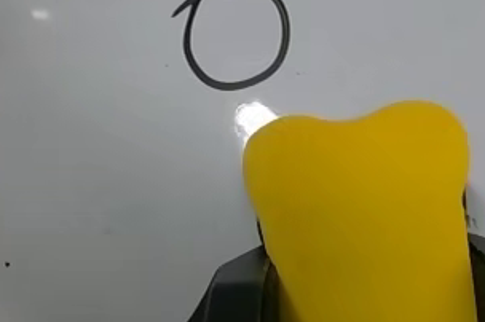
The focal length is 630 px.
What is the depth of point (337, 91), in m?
0.13
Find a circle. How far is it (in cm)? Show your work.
Pixel: (192, 2)
Opposite edges: (184, 50), (287, 19)
Apparent size = √((287 - 184)² + (50 - 19)²) = 108 px
Actual size ≈ 2.3 cm
Distance = focal length × actual size / apparent size = 630 × 2.3 / 108 = 13.4 cm
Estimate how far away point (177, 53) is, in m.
0.14
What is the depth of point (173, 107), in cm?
13.3
